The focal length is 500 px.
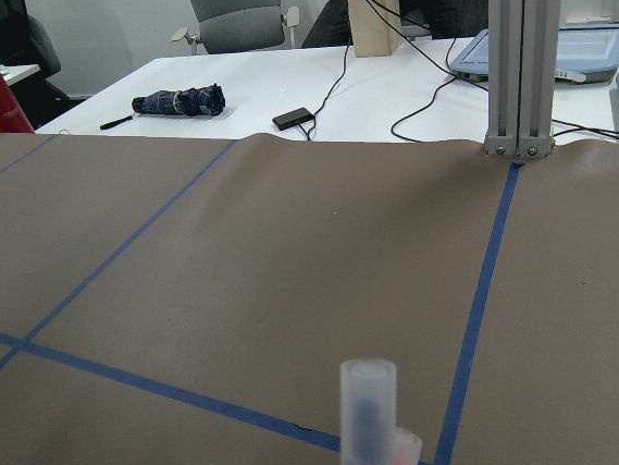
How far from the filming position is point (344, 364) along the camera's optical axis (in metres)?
0.386

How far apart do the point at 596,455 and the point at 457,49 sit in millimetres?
1027

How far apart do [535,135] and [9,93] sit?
1043 millimetres

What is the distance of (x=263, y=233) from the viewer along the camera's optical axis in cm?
54.9

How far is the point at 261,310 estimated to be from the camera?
1.489 ft

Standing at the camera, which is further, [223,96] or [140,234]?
[223,96]

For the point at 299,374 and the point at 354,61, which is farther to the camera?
the point at 354,61

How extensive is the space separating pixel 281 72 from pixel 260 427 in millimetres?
1066

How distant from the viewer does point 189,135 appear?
1075 mm

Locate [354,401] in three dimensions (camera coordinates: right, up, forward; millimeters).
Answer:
(13, -49, 145)

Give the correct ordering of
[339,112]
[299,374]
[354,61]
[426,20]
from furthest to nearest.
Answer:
1. [426,20]
2. [354,61]
3. [339,112]
4. [299,374]

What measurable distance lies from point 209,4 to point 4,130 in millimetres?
1604

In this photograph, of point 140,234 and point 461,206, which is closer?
point 461,206

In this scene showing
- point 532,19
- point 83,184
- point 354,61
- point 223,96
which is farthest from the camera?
point 354,61

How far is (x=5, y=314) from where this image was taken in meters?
0.534

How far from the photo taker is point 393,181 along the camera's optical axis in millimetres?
575

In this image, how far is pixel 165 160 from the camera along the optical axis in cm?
75.1

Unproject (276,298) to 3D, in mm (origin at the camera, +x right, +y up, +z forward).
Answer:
(-30, -61, 461)

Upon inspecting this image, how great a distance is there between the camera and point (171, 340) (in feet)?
1.472

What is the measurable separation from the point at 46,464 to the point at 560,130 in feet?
2.590

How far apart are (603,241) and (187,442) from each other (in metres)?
0.378

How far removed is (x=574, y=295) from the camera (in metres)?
0.389

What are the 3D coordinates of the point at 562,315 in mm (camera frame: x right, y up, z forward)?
(193, -63, 376)
